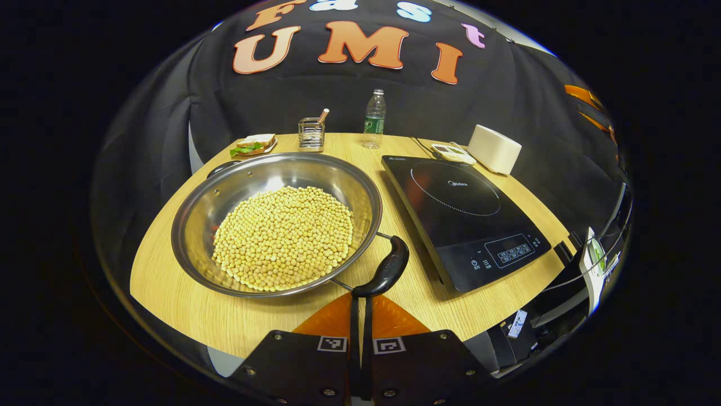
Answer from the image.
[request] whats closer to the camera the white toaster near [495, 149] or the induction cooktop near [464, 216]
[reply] The induction cooktop.
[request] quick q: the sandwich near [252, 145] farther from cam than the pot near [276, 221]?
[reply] Yes.
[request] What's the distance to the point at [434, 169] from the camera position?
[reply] 0.375 m.
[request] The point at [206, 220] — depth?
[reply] 0.202 m.
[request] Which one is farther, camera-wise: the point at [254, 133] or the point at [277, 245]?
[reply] The point at [254, 133].
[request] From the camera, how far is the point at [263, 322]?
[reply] 0.140 m.
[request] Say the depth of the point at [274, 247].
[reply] 0.215 m.
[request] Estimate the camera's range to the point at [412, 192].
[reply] 0.289 m.
